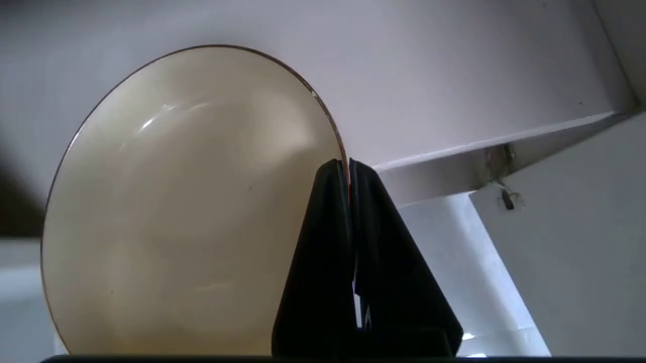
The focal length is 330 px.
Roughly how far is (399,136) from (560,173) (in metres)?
0.148

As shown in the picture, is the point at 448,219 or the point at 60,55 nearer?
the point at 60,55

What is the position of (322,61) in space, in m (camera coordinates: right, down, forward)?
(0.000, -0.089, 0.247)

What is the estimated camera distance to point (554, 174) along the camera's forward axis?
0.909 feet

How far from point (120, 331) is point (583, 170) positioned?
30.5cm

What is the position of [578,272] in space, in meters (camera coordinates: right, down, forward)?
(0.228, 0.082, 0.293)

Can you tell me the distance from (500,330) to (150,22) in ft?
2.064

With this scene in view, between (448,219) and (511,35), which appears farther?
(448,219)

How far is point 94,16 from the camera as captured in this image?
0.901 feet

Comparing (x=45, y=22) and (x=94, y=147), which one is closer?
(x=94, y=147)

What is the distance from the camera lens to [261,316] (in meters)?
0.143

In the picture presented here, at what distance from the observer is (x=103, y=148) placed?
15.5 centimetres

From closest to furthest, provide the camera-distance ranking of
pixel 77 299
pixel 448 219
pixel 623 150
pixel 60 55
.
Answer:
1. pixel 77 299
2. pixel 623 150
3. pixel 60 55
4. pixel 448 219

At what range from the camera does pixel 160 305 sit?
14.8cm

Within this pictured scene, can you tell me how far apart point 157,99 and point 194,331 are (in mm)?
106

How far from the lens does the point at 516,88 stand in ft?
0.735

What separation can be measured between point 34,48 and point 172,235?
0.815ft

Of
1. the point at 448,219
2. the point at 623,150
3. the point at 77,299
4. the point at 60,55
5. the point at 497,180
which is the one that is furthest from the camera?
the point at 448,219

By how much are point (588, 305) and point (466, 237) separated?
260 mm

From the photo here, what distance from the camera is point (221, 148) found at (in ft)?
0.510

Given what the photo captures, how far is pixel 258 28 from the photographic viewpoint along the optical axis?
0.257 m

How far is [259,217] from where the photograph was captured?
0.491ft

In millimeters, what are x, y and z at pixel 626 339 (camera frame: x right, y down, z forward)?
(246, 128, 269)
